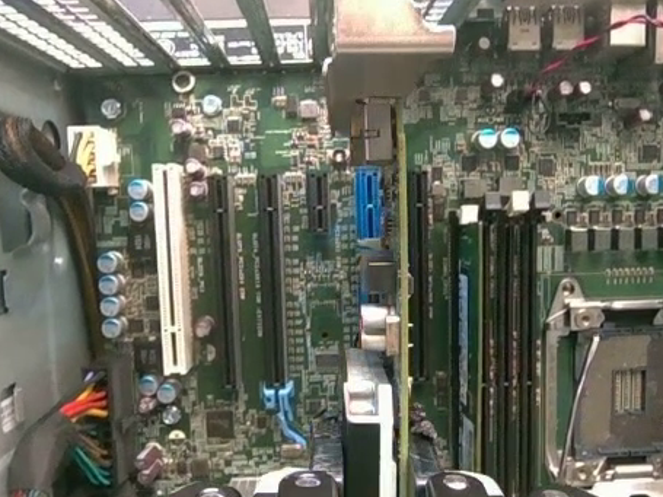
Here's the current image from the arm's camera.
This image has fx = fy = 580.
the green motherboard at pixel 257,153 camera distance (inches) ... 10
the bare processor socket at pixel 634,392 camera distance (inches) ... 10
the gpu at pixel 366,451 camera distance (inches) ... 5
